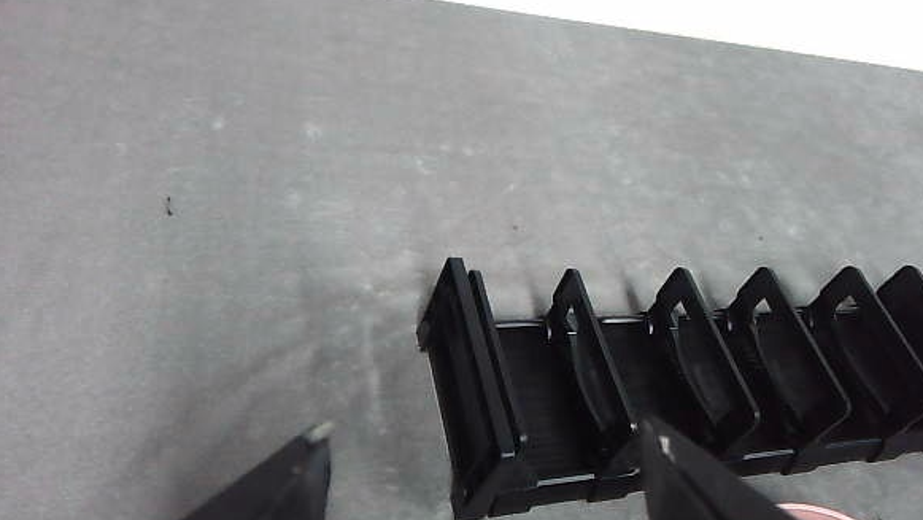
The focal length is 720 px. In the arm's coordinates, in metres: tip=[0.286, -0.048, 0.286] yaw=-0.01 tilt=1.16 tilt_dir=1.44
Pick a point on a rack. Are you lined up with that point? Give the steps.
Rack: pixel (602, 399)
Where the gripper would land if it went straight down: below the picture
Error right in the picture ~ 0.116 m
Error up in the picture ~ 0.164 m
Picture right, in the arm's axes = (cos(yaw), sin(yaw)) = (cos(-0.01), sin(-0.01)) = (1.000, -0.010)
Picture up, in the arm's axes = (-sin(yaw), cos(yaw)) = (0.010, 1.000)
Move = error right * picture right + error up * picture up = 0.116 * (1.000, -0.010) + 0.164 * (0.010, 1.000) = (0.118, 0.163) m
Target = tip + move = (0.286, -0.048) + (0.118, 0.163) = (0.404, 0.115) m
Distance to move = sqrt(0.118**2 + 0.163**2) = 0.201 m
Lined up (within 0.02 m)? 0.201 >= 0.02, so no
